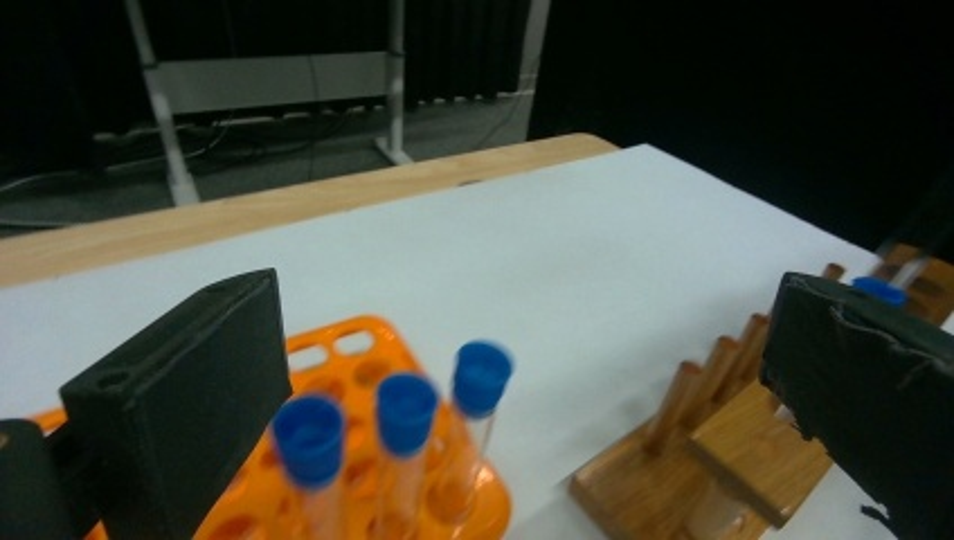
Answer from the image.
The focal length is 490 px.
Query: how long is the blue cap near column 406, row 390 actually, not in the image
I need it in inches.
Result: 0.8 in.
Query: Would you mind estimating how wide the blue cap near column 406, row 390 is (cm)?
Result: 1.4 cm.
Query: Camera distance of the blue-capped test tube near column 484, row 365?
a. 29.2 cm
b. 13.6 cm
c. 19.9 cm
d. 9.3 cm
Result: b. 13.6 cm
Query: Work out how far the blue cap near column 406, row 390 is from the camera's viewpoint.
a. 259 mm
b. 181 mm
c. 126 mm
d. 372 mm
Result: c. 126 mm
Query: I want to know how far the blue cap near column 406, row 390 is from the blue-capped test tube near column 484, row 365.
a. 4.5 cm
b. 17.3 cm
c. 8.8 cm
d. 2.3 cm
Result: d. 2.3 cm
